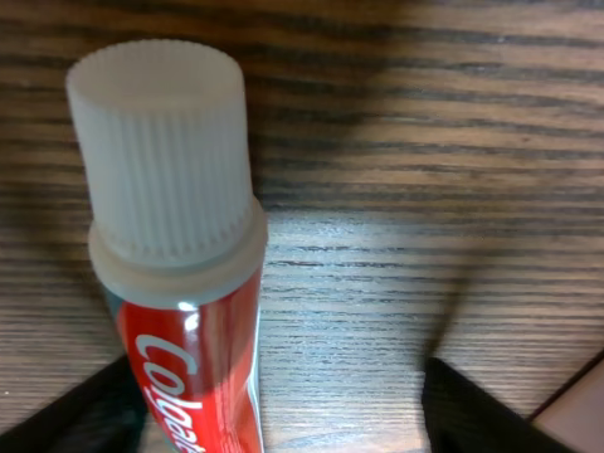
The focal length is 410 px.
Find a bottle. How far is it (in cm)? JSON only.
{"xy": [155, 88], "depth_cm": 4.0}
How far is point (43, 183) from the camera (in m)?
0.062
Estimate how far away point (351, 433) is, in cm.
12.4
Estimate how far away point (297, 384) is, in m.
0.104
